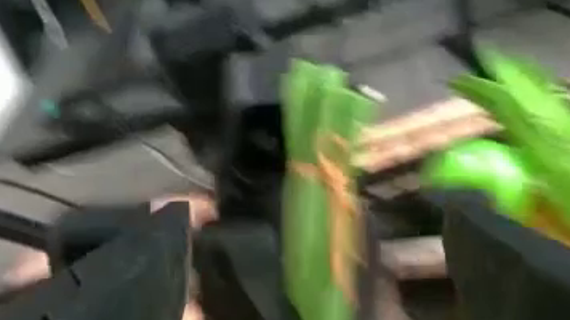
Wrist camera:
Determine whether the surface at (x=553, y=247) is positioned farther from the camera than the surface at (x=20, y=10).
no
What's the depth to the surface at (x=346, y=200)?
200 millimeters
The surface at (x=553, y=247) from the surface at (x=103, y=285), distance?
67 millimeters
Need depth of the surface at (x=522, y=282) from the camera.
79 millimeters
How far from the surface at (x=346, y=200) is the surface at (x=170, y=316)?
118 millimeters
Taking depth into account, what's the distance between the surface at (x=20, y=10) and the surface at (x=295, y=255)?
3474 millimeters
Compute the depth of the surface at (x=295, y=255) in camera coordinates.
203 millimeters
